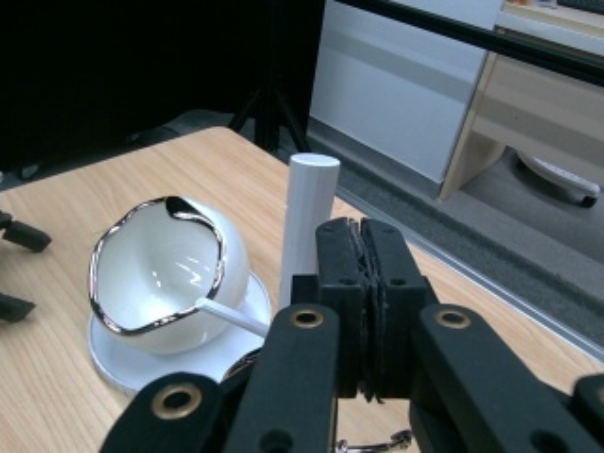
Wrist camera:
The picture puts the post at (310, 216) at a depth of 0.17 meters.
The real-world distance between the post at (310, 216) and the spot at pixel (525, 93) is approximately 1.39 meters.
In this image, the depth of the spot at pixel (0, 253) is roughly 0.46 meters.
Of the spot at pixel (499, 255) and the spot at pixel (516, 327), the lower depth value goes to the spot at pixel (516, 327).
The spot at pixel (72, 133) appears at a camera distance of 1.30 meters.
